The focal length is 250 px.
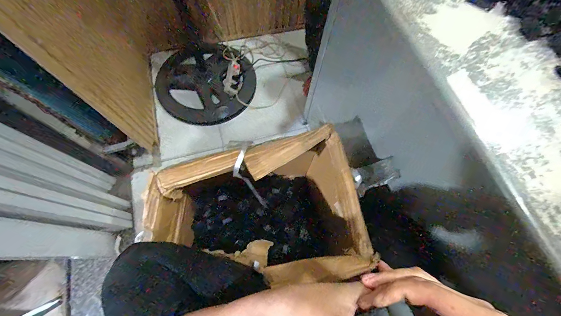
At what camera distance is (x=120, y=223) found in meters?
0.922

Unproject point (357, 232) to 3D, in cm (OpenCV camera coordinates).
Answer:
(14.3, 13.9, 46.2)

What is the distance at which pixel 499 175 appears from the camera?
0.897 ft

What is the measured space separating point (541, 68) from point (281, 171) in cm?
65.2

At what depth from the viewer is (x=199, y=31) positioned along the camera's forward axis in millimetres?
1119

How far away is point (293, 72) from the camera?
4.045 ft

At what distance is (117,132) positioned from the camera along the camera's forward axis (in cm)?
85.8

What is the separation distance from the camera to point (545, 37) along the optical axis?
0.325 meters

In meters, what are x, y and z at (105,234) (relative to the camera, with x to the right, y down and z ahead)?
(-0.633, 0.276, 0.894)

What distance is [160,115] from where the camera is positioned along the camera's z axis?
1101 millimetres

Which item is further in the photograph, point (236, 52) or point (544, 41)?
point (236, 52)

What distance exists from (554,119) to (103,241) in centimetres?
119.7

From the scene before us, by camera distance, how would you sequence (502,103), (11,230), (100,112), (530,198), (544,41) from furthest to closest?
1. (100,112)
2. (11,230)
3. (544,41)
4. (502,103)
5. (530,198)

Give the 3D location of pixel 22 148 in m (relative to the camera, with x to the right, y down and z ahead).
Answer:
(-0.654, -0.023, 0.626)

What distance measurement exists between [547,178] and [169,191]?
0.604 metres

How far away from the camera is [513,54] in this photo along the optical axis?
0.323 metres

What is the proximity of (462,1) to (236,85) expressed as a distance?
0.979 m

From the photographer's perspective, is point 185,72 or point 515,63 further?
point 185,72

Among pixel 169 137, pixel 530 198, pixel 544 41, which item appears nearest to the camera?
pixel 530 198

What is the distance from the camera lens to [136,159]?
1.036 meters

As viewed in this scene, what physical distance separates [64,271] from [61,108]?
2.041ft

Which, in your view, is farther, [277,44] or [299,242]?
[277,44]

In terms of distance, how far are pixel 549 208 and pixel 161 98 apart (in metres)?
1.216
